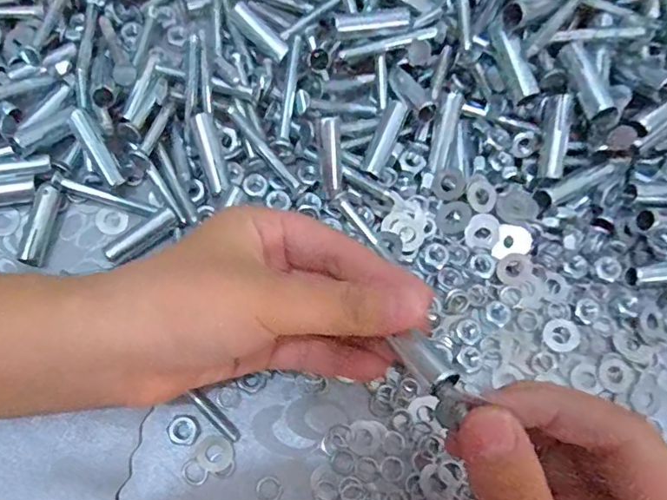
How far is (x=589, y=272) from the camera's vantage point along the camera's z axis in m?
0.294

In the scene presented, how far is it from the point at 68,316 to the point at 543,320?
0.746 ft

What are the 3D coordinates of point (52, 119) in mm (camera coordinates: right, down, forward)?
(-145, -67, 258)

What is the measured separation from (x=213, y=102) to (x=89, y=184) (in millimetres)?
76

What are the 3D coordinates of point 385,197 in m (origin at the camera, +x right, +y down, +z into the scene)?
(0.023, -0.024, 0.283)

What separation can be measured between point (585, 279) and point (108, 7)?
291 mm

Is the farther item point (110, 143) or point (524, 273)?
point (524, 273)

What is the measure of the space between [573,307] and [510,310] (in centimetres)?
3.3

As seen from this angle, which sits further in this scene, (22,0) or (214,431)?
(22,0)

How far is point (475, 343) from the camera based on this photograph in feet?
0.881

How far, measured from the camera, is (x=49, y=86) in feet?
0.872

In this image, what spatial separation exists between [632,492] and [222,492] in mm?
150

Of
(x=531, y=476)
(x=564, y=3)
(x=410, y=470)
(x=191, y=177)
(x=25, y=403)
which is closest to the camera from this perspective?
(x=531, y=476)

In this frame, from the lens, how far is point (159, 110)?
0.264 metres

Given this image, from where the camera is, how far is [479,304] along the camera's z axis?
27.9 cm

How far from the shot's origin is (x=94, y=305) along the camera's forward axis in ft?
0.529

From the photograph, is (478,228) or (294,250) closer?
(294,250)

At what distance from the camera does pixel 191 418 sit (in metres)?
0.223

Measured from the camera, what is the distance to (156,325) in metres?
0.163

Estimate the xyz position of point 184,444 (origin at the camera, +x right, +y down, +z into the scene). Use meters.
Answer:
(-0.068, 0.089, 0.218)

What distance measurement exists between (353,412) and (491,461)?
0.098m

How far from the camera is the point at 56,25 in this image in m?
0.278

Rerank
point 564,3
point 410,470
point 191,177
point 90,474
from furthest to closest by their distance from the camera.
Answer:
point 564,3 > point 191,177 > point 410,470 > point 90,474
